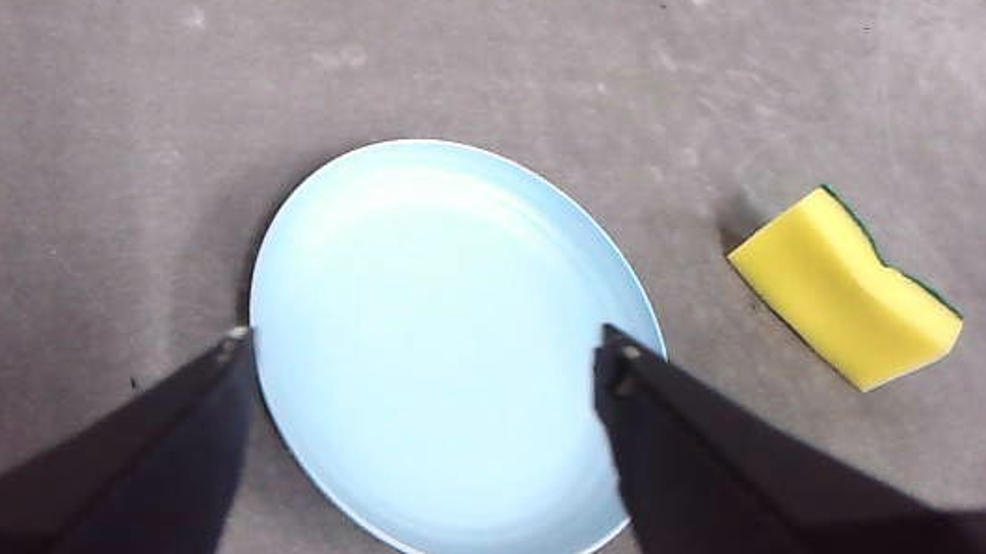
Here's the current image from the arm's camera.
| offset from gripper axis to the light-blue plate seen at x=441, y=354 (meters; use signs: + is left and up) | (-0.007, -0.136) |
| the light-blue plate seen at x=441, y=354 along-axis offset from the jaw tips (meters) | 0.220 |
